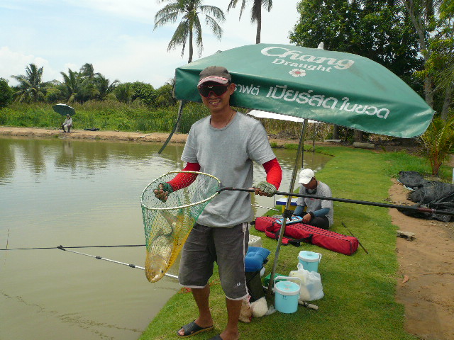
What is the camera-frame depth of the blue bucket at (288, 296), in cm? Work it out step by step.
Opposite edges: (287, 280), (287, 314)
Real span across the line of sight ~ 30.1 cm
Span in the image = 314 - 280 = 34 px
Focal length ~ 340 px
Distance from the camera = focal length * real span / span in the image = 340 * 30.1 / 34 = 301.0 cm
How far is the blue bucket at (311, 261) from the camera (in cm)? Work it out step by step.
Opposite edges: (297, 257), (320, 262)
Real span across the line of sight ~ 25.1 cm
Span in the image = sqrt((320 - 297)**2 + (262 - 257)**2) = 24 px
Distance from the camera = focal length * real span / span in the image = 340 * 25.1 / 24 = 355.6 cm
